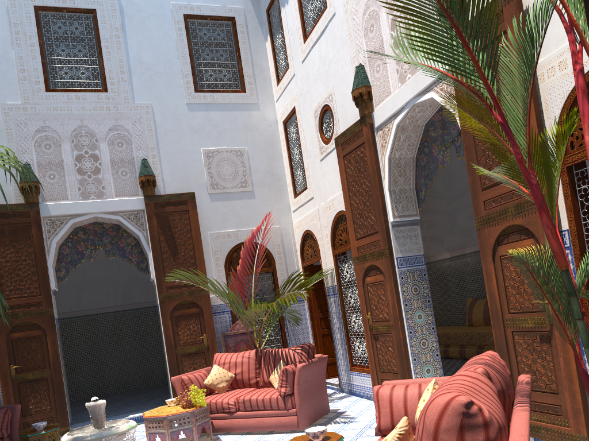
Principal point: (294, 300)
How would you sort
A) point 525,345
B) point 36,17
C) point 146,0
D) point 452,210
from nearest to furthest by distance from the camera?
point 525,345 → point 36,17 → point 146,0 → point 452,210

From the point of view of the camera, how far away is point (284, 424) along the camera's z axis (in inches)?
164

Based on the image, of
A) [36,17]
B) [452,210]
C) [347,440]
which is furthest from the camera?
[452,210]

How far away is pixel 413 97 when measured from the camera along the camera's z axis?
3.67m

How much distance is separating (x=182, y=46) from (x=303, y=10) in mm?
1602

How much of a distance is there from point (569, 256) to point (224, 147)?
178 inches

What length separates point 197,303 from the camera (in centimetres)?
579

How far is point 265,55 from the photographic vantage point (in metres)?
6.40

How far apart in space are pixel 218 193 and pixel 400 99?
2.85 meters

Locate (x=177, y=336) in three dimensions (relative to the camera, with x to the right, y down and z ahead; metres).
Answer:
(-1.33, 0.42, 5.73)

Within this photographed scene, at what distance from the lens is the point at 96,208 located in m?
5.59

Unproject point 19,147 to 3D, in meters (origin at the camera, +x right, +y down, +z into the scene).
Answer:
(-2.94, -1.63, 5.40)

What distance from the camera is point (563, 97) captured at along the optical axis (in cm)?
252

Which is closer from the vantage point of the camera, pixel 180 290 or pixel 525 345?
pixel 525 345

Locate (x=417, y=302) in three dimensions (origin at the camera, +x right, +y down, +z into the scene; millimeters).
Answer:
(1036, 25, 4230)

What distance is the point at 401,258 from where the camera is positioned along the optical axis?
4205mm

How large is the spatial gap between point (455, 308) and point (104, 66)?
17.9 ft

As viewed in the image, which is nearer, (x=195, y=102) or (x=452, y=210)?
(x=195, y=102)

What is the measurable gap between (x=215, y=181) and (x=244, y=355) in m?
2.36

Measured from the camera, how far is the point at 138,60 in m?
5.88

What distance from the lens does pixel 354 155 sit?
4463mm

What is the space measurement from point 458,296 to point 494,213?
4.32 meters

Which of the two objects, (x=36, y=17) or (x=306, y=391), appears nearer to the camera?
(x=306, y=391)
